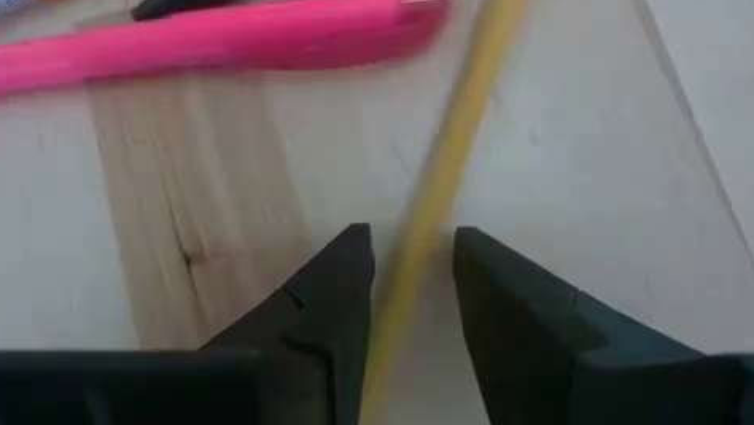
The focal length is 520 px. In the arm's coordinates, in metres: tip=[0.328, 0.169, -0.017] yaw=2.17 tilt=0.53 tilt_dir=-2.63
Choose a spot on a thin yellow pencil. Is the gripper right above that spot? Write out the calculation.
Thin yellow pencil: pixel (466, 129)
Where the gripper would land: (413, 244)
Offset right in the picture ≈ 0.012 m
Offset up in the picture ≈ 0.025 m
Picture right, in the arm's axes = (cos(yaw), sin(yaw)) = (cos(2.17), sin(2.17)) = (-0.564, 0.826)
Picture up, in the arm's axes = (-sin(yaw), cos(yaw)) = (-0.826, -0.564)
Move = offset right × picture right + offset up × picture up = 0.012 × (-0.564, 0.826) + 0.025 × (-0.826, -0.564) = (-0.027, -0.004) m
Target = tip + move = (0.328, 0.169) + (-0.027, -0.004) = (0.301, 0.165) m
Distance to move = √((-0.027)² + (-0.004)²) = 0.027 m
Lined up (within 0.02 m)? 0.027 ≥ 0.02, so no
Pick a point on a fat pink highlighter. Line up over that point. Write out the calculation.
Fat pink highlighter: pixel (158, 45)
Where the gripper would land: (413, 244)
Offset right in the picture ≈ -0.052 m
Offset up in the picture ≈ 0.039 m
Picture right, in the arm's axes = (cos(yaw), sin(yaw)) = (cos(2.17), sin(2.17)) = (-0.564, 0.826)
Picture up, in the arm's axes = (-sin(yaw), cos(yaw)) = (-0.826, -0.564)
Move = offset right × picture right + offset up × picture up = -0.052 × (-0.564, 0.826) + 0.039 × (-0.826, -0.564) = (-0.003, -0.065) m
Target = tip + move = (0.328, 0.169) + (-0.003, -0.065) = (0.325, 0.104) m
Distance to move = √((-0.003)² + (-0.065)²) = 0.065 m
Already lined up (within 0.02 m)? 0.065 ≥ 0.02, so no
